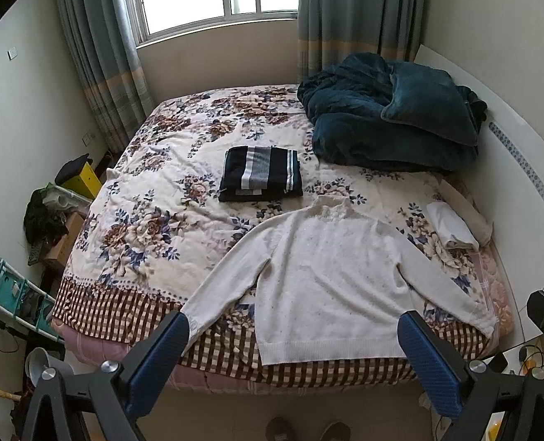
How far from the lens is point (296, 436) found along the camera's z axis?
761 millimetres

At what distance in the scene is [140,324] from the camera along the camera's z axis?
66.5 cm

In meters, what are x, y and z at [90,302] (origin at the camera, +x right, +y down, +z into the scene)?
(-0.679, 0.285, 0.719)

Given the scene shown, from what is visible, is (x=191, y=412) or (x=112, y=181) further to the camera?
(x=112, y=181)

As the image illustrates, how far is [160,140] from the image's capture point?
1.31m

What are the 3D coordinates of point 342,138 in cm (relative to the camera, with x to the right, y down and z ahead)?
(28.2, -33.8, 96.3)

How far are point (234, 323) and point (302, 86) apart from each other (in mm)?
1255

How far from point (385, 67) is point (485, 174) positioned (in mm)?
694

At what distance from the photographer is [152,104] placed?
193.1 cm

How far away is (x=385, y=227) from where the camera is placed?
81.7 cm

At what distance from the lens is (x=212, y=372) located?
606 millimetres

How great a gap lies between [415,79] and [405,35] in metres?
0.86

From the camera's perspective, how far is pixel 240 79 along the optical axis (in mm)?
1847

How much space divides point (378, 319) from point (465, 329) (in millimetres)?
315

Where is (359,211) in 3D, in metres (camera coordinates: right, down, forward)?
(0.312, -0.034, 0.870)

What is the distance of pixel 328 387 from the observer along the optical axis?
0.57 m

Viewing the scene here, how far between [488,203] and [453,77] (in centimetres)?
75.6

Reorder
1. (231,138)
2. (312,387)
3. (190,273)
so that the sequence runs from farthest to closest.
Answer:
(231,138) > (190,273) > (312,387)

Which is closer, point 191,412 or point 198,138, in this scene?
point 191,412

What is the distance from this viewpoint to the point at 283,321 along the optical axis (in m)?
0.65

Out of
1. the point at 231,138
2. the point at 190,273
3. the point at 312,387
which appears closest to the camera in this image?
the point at 312,387

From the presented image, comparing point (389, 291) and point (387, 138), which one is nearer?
point (389, 291)

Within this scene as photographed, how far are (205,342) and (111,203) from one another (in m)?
0.81
